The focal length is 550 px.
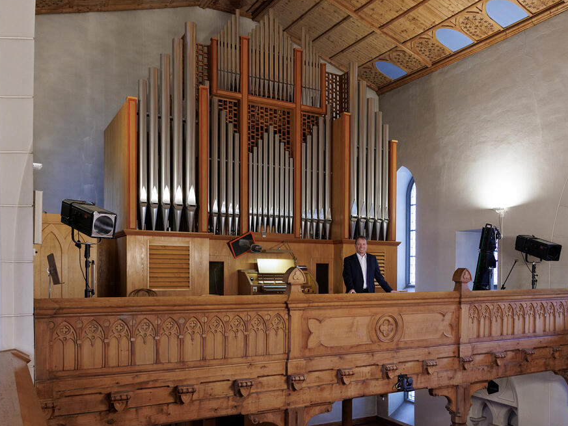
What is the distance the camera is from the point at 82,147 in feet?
28.8

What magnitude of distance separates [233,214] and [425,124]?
14.8 ft

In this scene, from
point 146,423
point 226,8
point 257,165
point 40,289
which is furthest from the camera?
point 226,8

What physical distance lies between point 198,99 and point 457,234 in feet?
16.4

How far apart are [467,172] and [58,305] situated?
7.24 m

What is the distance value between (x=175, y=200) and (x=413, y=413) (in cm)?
666

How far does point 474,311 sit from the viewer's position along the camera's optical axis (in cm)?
640

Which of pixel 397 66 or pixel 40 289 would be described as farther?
pixel 397 66

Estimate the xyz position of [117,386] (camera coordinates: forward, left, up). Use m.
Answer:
(4.45, 1.32, -1.38)

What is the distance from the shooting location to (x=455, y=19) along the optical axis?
8.50 meters

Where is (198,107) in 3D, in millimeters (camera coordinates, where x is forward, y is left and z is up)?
(7989, 1229, 1523)

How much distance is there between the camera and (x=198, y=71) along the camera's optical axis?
838 cm

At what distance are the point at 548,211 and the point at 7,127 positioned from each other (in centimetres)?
729

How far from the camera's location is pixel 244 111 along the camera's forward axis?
836 centimetres

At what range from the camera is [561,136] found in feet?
25.7

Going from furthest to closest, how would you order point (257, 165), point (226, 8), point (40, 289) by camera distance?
point (226, 8)
point (257, 165)
point (40, 289)

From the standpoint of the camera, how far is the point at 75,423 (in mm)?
4311

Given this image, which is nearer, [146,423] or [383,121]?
[146,423]

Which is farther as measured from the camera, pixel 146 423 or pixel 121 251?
pixel 121 251

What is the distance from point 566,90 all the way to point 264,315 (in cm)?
570

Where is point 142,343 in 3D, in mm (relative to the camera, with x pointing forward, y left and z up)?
(4562, 1151, -1062)

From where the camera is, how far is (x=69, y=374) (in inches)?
168

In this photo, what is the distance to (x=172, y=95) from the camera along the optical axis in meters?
7.85
